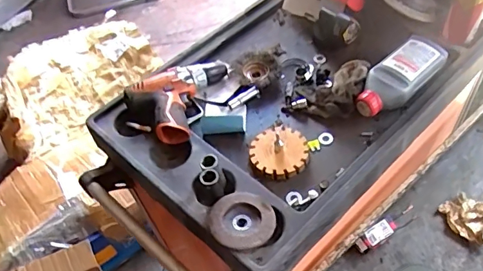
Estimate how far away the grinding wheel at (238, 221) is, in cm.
63.0
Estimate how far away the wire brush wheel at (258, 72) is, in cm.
78.9
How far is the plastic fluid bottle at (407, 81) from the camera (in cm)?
73.2
